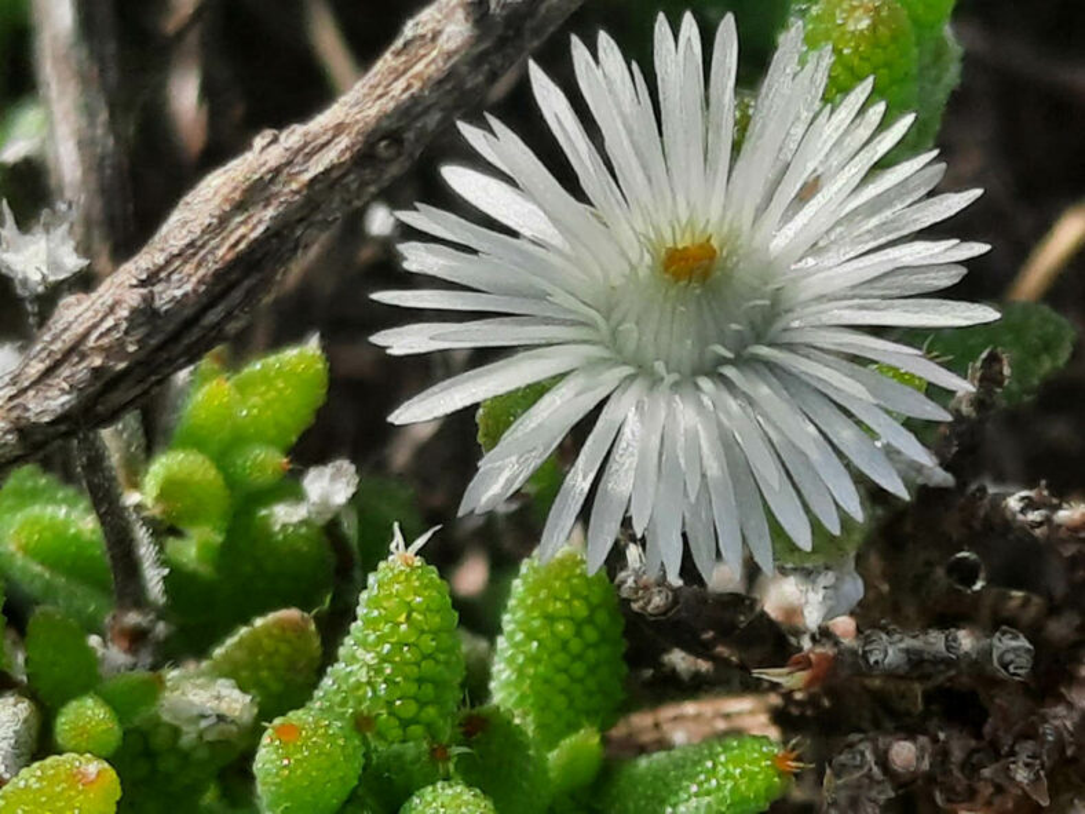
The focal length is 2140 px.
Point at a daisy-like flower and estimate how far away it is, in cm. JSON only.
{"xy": [693, 302], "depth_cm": 7.3}
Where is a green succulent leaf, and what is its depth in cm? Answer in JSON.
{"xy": [1012, 336], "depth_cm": 8.1}
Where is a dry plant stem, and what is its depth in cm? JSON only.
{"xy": [112, 521], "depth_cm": 7.4}
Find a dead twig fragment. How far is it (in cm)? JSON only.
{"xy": [909, 657], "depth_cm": 7.4}
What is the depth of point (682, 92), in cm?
7.1
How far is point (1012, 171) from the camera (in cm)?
10.6
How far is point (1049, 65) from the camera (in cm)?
10.6
